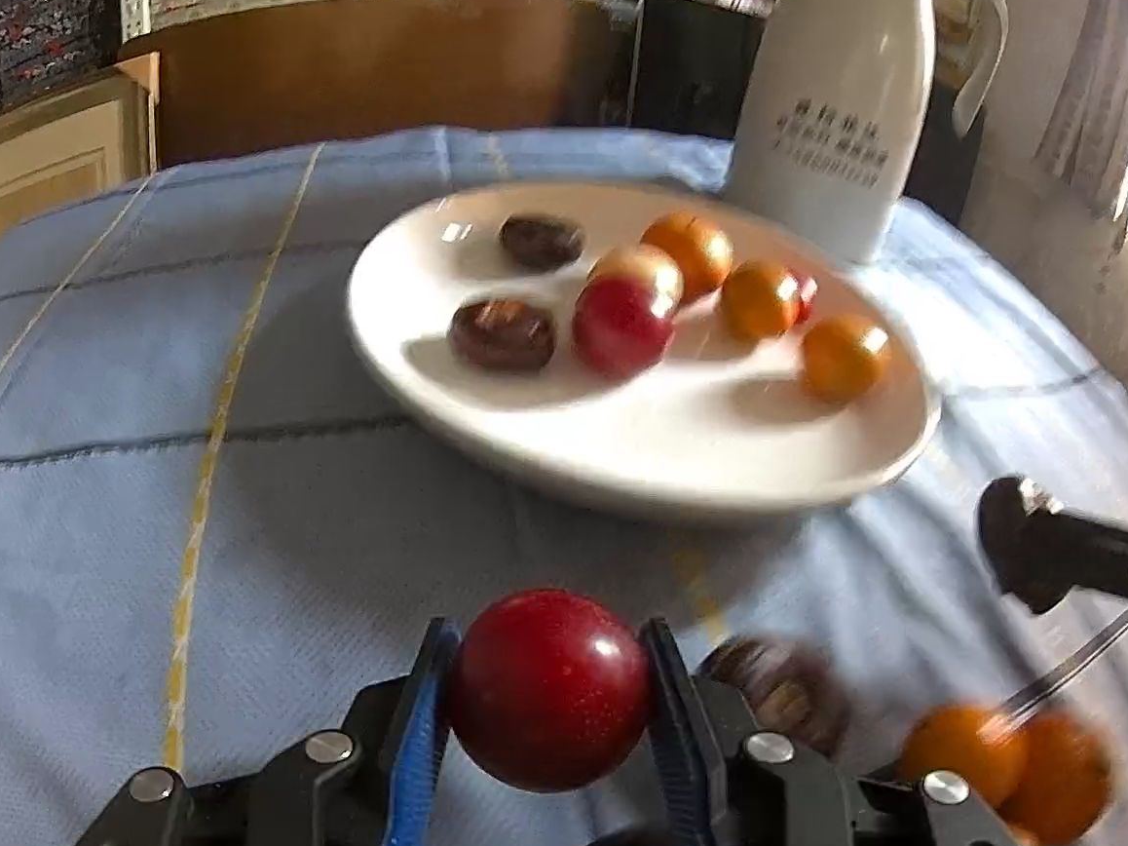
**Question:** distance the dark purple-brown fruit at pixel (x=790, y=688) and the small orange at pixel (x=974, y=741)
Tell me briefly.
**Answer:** About 5.7 centimeters.

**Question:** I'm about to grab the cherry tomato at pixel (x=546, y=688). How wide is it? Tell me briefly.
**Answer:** Around 3.5 centimeters across.

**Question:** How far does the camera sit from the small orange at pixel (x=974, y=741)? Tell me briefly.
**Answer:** 11.8 centimeters from the camera.

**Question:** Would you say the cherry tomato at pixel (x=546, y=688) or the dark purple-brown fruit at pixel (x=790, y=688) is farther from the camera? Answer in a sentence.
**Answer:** The dark purple-brown fruit is more distant.

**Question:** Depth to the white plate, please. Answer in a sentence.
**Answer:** That's 22.3 centimeters.

